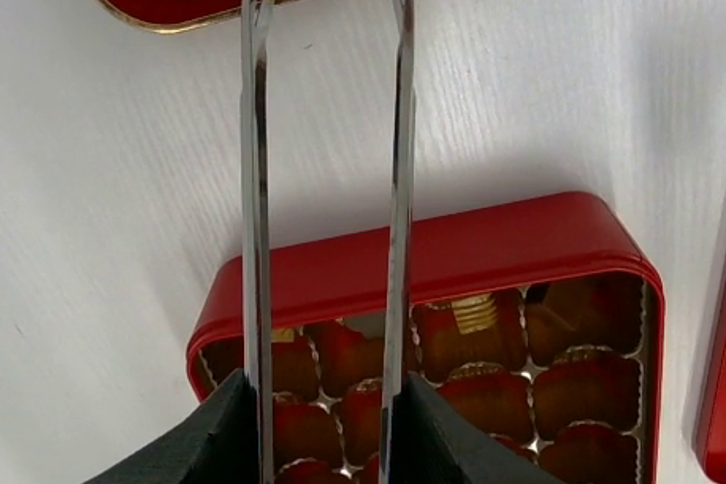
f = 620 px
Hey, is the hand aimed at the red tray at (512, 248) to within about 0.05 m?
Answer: nope
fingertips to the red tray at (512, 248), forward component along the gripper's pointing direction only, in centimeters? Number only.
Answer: 8.2
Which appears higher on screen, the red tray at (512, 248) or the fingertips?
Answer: the red tray at (512, 248)
